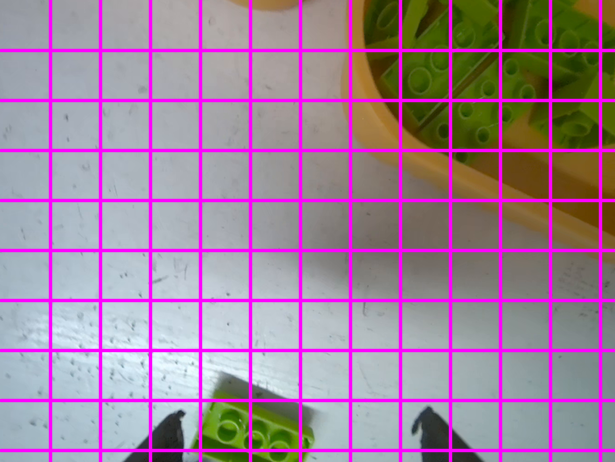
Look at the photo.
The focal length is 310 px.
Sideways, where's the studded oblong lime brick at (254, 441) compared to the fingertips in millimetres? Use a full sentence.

Seen from the wrist camera, the studded oblong lime brick at (254, 441) is offset from the fingertips by 27 mm left.

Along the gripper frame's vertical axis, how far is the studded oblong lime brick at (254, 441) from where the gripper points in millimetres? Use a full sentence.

The gripper-frame vertical offset from the gripper line to the studded oblong lime brick at (254, 441) comes out to 87 mm down.

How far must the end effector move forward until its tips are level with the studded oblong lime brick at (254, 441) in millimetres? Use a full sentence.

Depth-wise, along the approach, the studded oblong lime brick at (254, 441) lies in front of the fingers by 54 mm.

